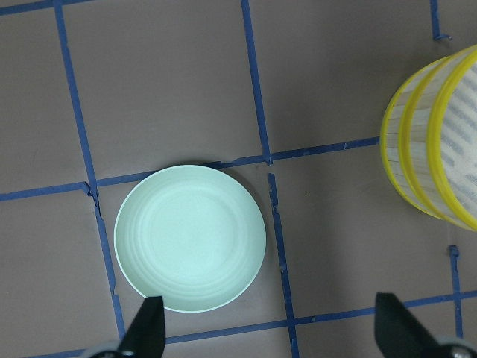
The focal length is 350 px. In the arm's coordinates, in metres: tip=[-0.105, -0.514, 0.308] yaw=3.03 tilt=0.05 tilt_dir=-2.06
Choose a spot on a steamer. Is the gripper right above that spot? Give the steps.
Steamer: pixel (417, 171)
Where the gripper would land: (247, 208)
Error right in the picture ≈ 0.191 m
Error up in the picture ≈ 0.049 m
Picture right, in the arm's axes = (cos(yaw), sin(yaw)) = (cos(3.03), sin(3.03)) = (-0.994, 0.111)
Picture up, in the arm's axes = (-sin(yaw), cos(yaw)) = (-0.111, -0.994)
Move = error right * picture right + error up * picture up = 0.191 * (-0.994, 0.111) + 0.049 * (-0.111, -0.994) = (-0.195, -0.028) m
New position = tip + move = (-0.105, -0.514) + (-0.195, -0.028) = (-0.300, -0.542) m
Length of the move = sqrt((-0.195)^2 + (-0.028)^2) = 0.197 m
Lined up (within 0.02 m)? 0.197 >= 0.02, so no
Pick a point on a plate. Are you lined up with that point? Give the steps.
Plate: pixel (189, 237)
Where the gripper would land: (247, 208)
Error right in the picture ≈ -0.082 m
Error up in the picture ≈ -0.041 m
Picture right, in the arm's axes = (cos(yaw), sin(yaw)) = (cos(3.03), sin(3.03)) = (-0.994, 0.111)
Picture up, in the arm's axes = (-sin(yaw), cos(yaw)) = (-0.111, -0.994)
Move = error right * picture right + error up * picture up = -0.082 * (-0.994, 0.111) + (-0.041) * (-0.111, -0.994) = (0.086, 0.032) m
New position = tip + move = (-0.105, -0.514) + (0.086, 0.032) = (-0.019, -0.482) m
Length of the move = sqrt(0.086^2 + 0.032^2) = 0.092 m
Lined up (within 0.02 m)? 0.092 >= 0.02, so no
